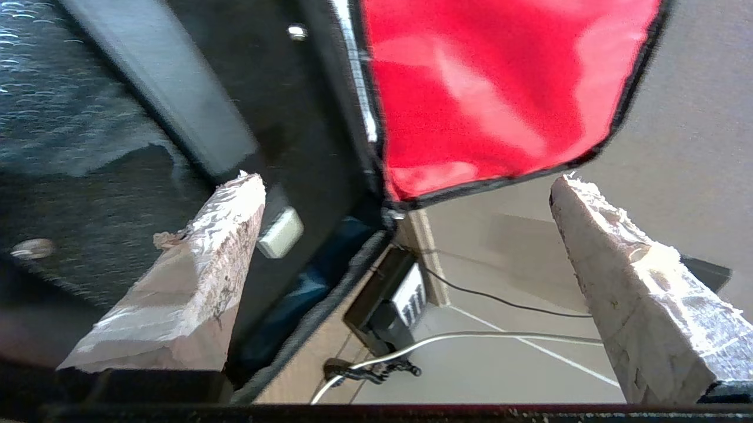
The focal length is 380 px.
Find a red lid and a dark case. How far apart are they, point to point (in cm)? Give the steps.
Red lid: pixel (488, 87), depth ≈ 25.3 cm
Dark case: pixel (70, 117), depth ≈ 13.8 cm
Difference in the image plane ≈ 19.3 cm
Depth difference = 25.3 - 13.8 = 11.5 cm
Straight-line distance = sqrt(difference in the image plane^2 + depth difference^2) = sqrt(19.3^2 + 11.5^2) = 22.5 cm
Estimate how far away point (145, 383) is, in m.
0.062
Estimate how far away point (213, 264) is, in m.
0.083
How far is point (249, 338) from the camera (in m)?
0.252
